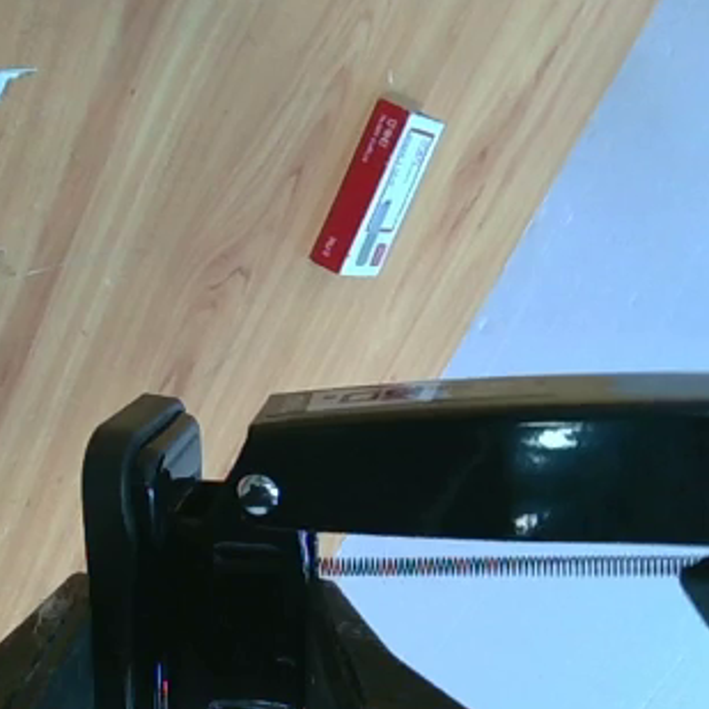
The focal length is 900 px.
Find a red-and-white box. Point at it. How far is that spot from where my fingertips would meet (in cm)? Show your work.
Where the fingertips would meet: pixel (204, 598), depth ≈ 14.9 cm
Red-and-white box: pixel (395, 147), depth ≈ 34.5 cm
Forward = object depth - fingertip depth = 34.5 - 14.9 = 19.6 cm
Right of the fingertips ≈ 6.5 cm
Down from the fingertips ≈ -14.8 cm
Straight-line distance = sqrt(forward^2 + right^2 + down^2) = sqrt(19.6^2 + 6.5^2 + (-14.8)^2) = 25.4 cm
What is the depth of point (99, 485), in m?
0.126
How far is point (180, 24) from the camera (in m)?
0.235
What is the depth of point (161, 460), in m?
0.131
